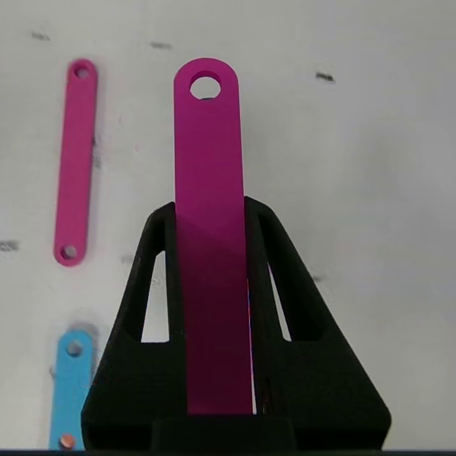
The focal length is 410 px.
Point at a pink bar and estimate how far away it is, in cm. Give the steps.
Location: (82, 71)
Endpoints: (68, 266), (83, 59)
Size in the image = sqrt((83 - 68)^2 + (266 - 59)^2) = 208 px
True size ≈ 12.8 cm
Distance from the camera = focal length * true size / size in the image = 410 * 12.8 / 208 = 25.2 cm
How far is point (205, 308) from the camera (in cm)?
12.3
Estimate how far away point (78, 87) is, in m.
0.253
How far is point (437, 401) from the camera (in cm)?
23.2
